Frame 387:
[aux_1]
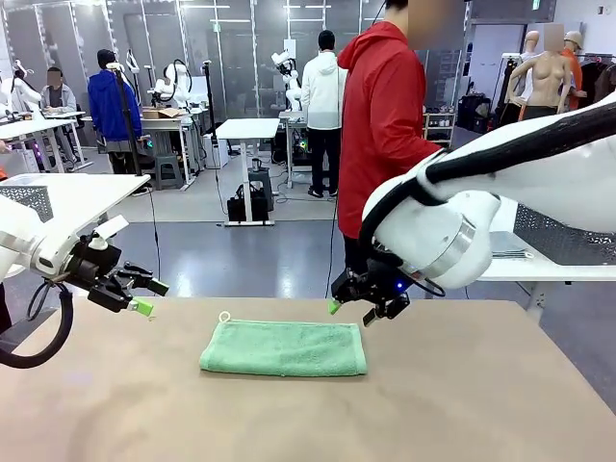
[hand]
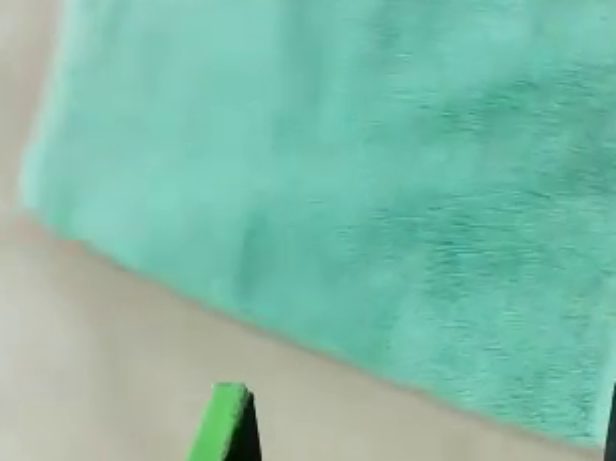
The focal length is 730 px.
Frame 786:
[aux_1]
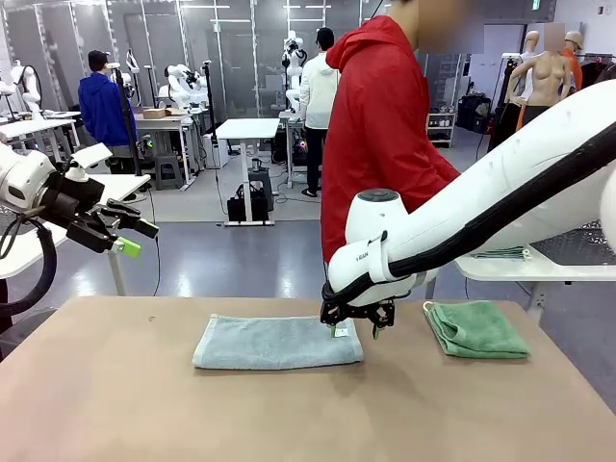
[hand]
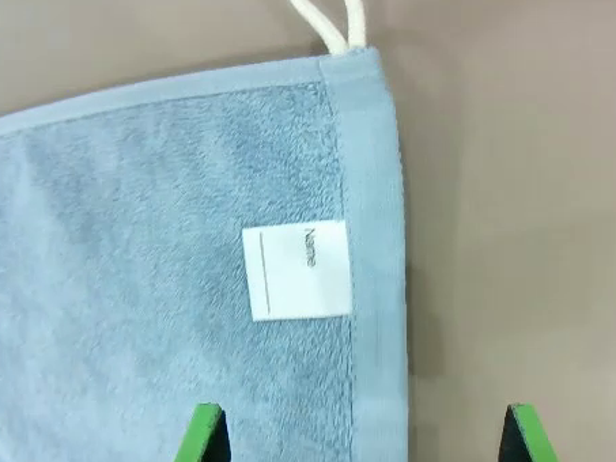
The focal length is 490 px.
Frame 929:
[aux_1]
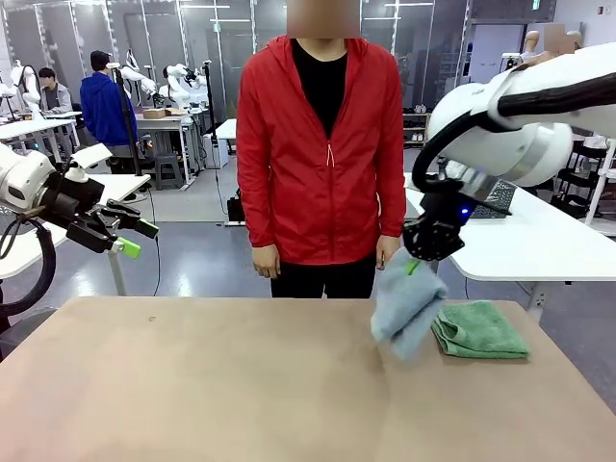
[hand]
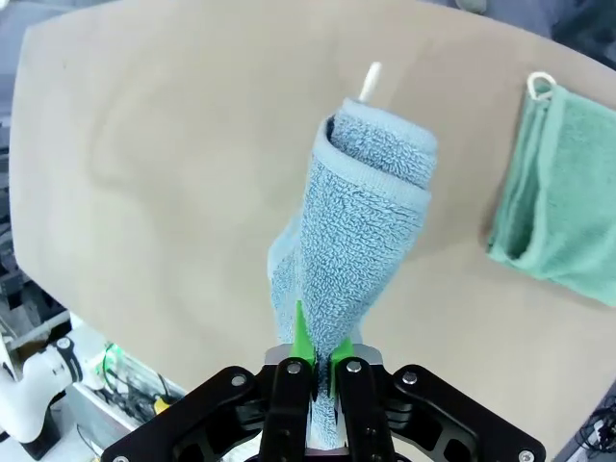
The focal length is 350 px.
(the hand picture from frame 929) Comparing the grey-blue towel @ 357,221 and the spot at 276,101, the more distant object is the spot at 276,101.
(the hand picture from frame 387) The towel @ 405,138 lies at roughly 10.7 inches from the camera.
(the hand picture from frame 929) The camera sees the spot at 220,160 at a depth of 15.5 inches.
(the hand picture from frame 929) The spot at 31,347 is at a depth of 67.4 inches.
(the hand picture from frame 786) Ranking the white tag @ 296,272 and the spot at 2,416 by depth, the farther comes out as the spot at 2,416.
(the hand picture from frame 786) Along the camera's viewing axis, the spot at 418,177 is 6.3 inches out.
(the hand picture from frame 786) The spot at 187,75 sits 6.5 inches from the camera.
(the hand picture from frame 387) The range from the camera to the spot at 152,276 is 14.4 inches.
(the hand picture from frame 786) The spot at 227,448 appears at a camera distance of 5.4 inches.
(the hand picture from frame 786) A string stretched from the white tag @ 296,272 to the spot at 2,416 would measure 6.8 inches.
